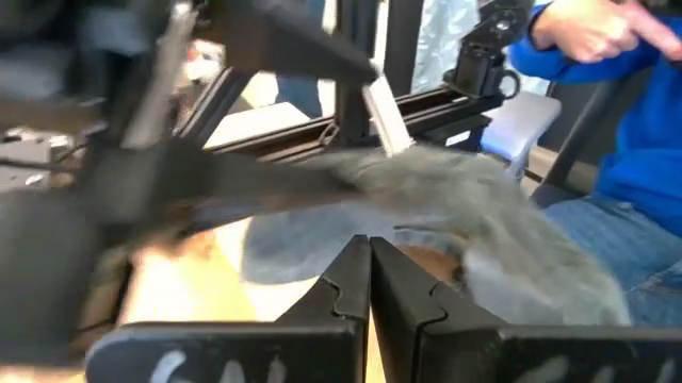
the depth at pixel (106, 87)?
Its depth is about 0.105m.
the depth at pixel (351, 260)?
Its depth is about 0.085m.
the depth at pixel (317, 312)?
Its depth is about 0.060m.
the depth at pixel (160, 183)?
Its depth is about 0.096m.
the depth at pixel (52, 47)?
Its depth is about 0.096m.
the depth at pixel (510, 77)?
Its depth is about 0.522m.
